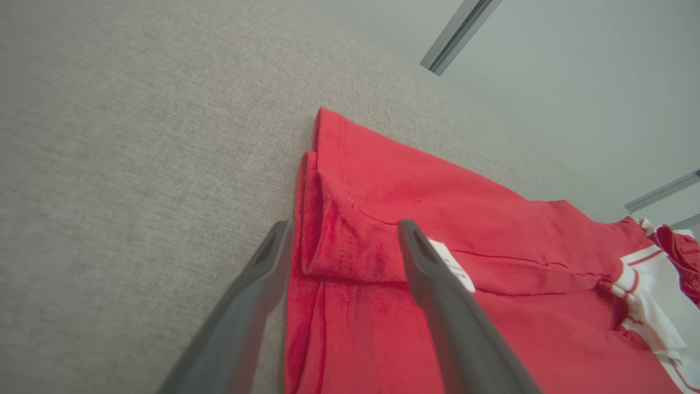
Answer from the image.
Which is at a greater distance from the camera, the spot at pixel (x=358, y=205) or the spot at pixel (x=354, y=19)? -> The spot at pixel (x=354, y=19), it's more distant.
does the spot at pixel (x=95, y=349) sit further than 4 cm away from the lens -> yep
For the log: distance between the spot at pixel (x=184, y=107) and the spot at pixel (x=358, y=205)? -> Around 10.7 cm.
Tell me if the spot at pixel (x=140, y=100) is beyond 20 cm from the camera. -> nope
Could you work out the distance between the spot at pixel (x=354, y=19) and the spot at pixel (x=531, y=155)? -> approx 49.4 cm
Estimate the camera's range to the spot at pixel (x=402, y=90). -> The spot at pixel (x=402, y=90) sits about 26.9 cm away.
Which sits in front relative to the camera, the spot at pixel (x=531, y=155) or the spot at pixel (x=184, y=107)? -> Closer: the spot at pixel (x=184, y=107)
